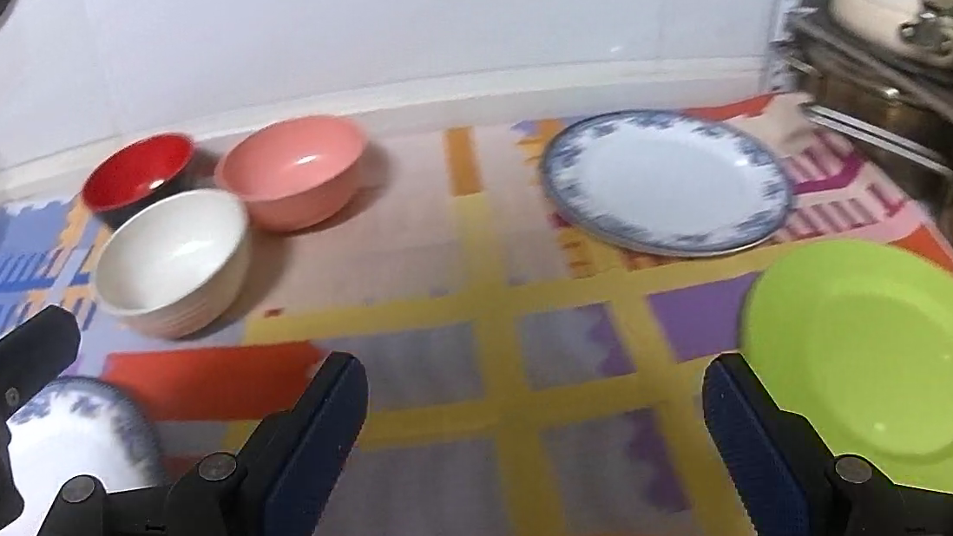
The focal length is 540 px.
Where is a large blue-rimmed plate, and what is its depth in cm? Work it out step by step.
Location: (668, 184)
Edge pixels: (541, 162), (791, 204)
Span in pixels = sqrt((791 - 541)^2 + (204 - 162)^2) = 254 px
True span: about 21.4 cm
Distance = focal length * true span / span in pixels = 540 * 21.4 / 254 = 45.5 cm
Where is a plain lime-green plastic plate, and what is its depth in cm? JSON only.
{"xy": [866, 341], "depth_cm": 29.8}
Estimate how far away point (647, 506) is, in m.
0.228
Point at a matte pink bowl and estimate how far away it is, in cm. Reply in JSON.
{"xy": [292, 173], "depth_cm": 43.9}
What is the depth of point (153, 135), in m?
0.449
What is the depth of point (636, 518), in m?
0.223
